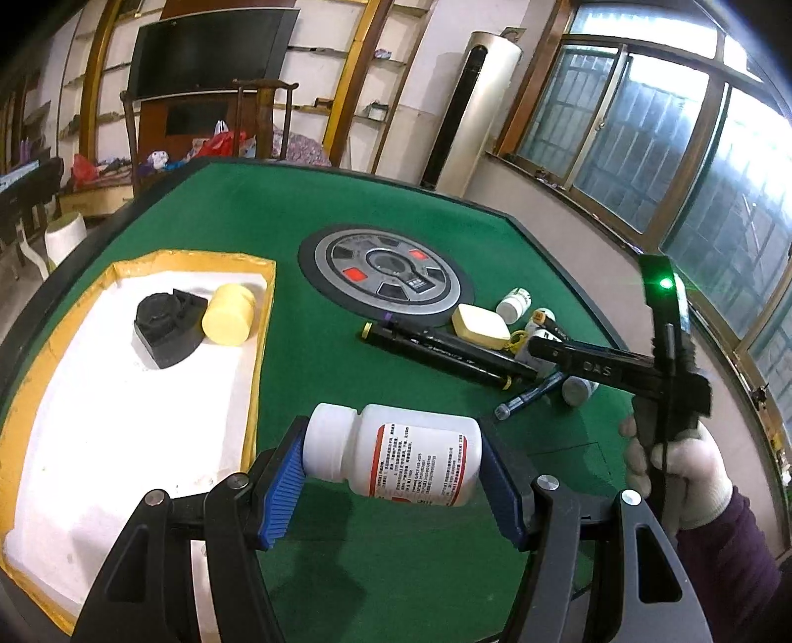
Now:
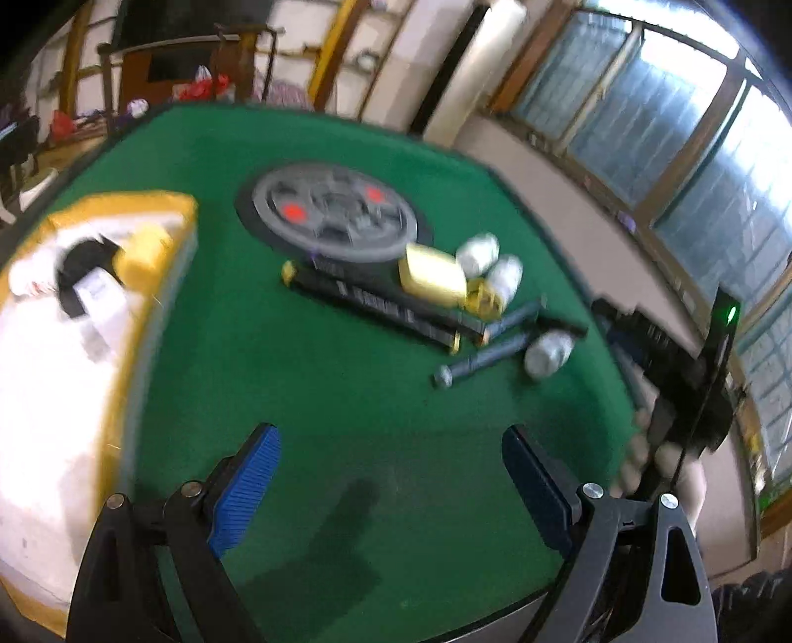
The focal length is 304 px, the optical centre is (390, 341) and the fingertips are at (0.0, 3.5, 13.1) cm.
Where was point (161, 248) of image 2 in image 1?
[248, 305]
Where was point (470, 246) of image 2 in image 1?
[507, 296]
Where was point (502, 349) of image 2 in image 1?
[545, 384]
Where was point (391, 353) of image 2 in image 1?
[457, 395]
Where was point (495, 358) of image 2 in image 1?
[540, 392]
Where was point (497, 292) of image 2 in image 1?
[535, 333]
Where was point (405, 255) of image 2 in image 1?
[456, 309]
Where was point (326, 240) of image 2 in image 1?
[387, 298]
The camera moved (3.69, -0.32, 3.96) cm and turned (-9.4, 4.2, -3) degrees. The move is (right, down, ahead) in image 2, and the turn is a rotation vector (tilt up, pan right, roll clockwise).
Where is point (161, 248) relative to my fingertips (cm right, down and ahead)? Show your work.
In image 1: (248, 305)
Lens distortion: too large to triangulate
Depth ~ 15.2 cm
Right of the camera ~ -15.2 cm
Down from the camera ~ -6.2 cm
From the fingertips = (right, down, depth) - fingertips = (-15.2, -6.2, 15.2) - (0.0, 3.5, 13.1) = (-15.2, -9.7, 2.1) cm
Between the fingers? no
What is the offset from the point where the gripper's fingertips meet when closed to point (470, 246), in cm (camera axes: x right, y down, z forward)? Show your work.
In image 1: (507, 296)
Lens distortion: too large to triangulate
Depth ~ 31.0 cm
Right of the camera ~ 8.6 cm
Down from the camera ~ -10.3 cm
From the fingertips = (right, down, depth) - fingertips = (8.6, -10.3, 31.0) - (0.0, 3.5, 13.1) = (8.6, -13.8, 17.9) cm
Between the fingers? no
